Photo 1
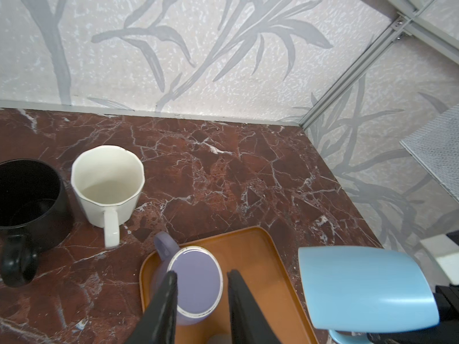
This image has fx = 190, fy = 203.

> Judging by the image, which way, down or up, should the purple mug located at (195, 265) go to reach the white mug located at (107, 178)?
Up.
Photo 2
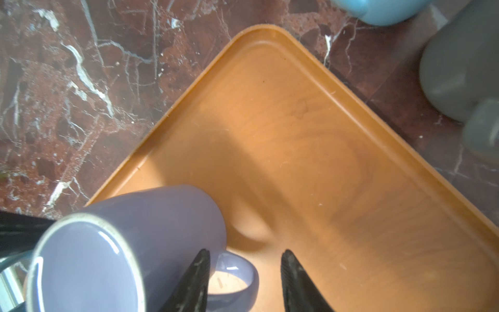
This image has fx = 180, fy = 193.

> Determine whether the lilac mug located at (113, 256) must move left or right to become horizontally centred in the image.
Right.
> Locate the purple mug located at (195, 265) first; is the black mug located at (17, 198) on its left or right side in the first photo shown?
Left.
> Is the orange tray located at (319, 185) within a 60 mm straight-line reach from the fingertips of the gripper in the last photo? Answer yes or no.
No.
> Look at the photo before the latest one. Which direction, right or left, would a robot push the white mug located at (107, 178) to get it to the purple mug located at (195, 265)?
Right.
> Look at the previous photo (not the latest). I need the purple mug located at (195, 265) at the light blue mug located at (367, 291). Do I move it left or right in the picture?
Right.
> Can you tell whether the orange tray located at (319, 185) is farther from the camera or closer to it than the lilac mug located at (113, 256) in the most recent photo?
Farther.
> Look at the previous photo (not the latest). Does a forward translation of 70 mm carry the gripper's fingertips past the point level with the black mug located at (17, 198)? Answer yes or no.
No.
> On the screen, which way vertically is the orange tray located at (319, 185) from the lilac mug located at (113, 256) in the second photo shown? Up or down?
Up.
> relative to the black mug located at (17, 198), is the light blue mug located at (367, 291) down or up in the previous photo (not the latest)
Down.
